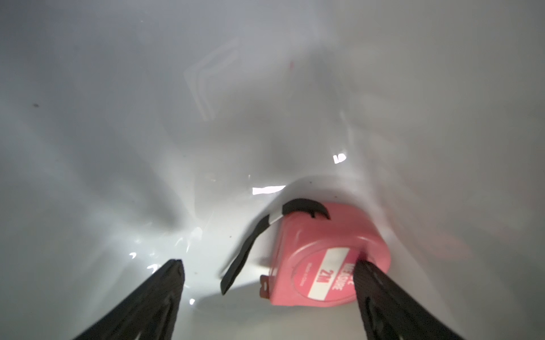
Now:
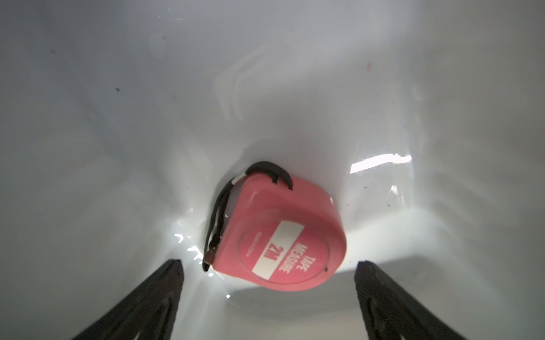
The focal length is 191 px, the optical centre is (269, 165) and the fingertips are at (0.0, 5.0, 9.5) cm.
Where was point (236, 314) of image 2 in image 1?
[203, 319]
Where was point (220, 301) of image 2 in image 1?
[187, 308]
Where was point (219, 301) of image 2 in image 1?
[186, 308]
